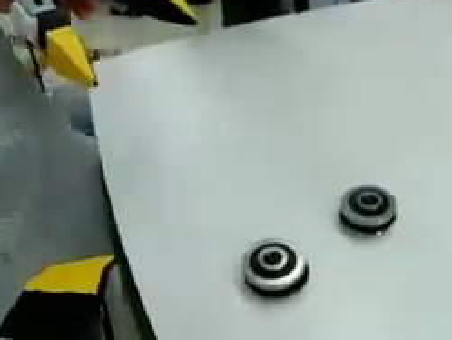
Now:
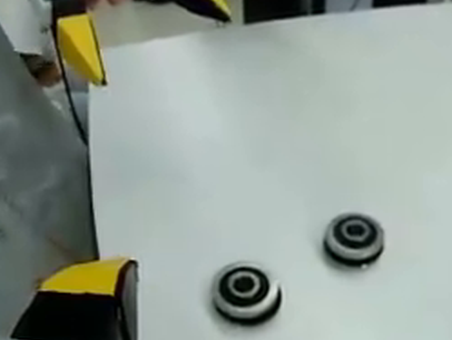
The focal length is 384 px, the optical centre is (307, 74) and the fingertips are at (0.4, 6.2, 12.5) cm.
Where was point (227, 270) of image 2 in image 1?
[256, 246]
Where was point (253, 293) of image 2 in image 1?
[281, 266]
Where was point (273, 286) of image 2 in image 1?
[300, 258]
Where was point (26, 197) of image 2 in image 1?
[41, 200]
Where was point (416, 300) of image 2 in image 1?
[432, 262]
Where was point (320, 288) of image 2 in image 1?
[340, 258]
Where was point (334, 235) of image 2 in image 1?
[350, 206]
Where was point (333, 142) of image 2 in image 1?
[333, 125]
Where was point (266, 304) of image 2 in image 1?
[294, 276]
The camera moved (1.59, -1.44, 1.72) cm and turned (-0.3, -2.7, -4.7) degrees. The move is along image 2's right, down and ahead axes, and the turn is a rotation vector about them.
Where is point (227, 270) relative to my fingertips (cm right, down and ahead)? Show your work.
Match in image 1: (256, 246)
Lens distortion: too large to triangulate
Depth by eye ≈ 21.8 cm
Right of the camera ≈ -5.1 cm
Down from the camera ≈ 12.4 cm
From the fingertips = (right, down, depth) − fingertips = (-5.1, 12.4, 21.8) − (0.4, 6.2, 12.5) = (-5.5, 6.2, 9.3) cm
Between the fingers? no
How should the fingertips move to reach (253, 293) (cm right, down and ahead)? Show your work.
Match in image 1: (281, 266)
Lens distortion: too large to triangulate
Depth by eye ≈ 20.1 cm
Right of the camera ≈ -3.3 cm
Down from the camera ≈ 13.1 cm
From the fingertips = (right, down, depth) − fingertips = (-3.3, 13.1, 20.1) − (0.4, 6.2, 12.5) = (-3.7, 6.9, 7.6) cm
Between the fingers? no
